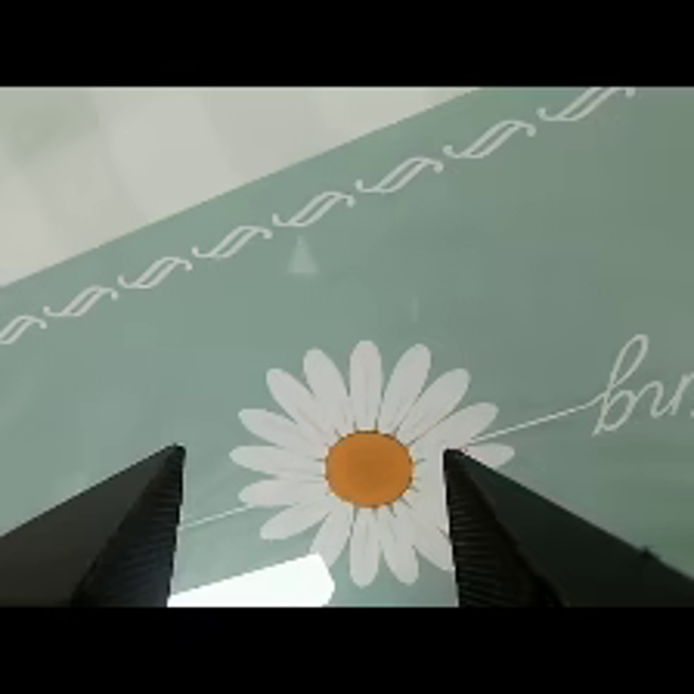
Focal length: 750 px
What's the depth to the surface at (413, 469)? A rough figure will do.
Somewhere near 0.32 meters.
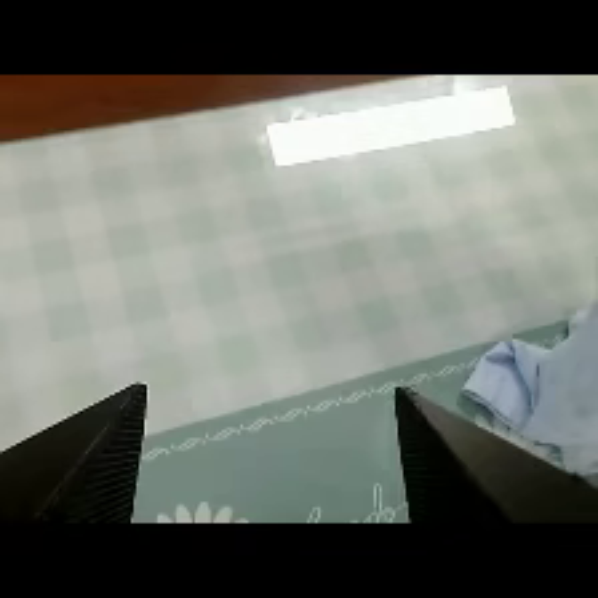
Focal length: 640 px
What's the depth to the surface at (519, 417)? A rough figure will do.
Somewhere near 0.66 meters.
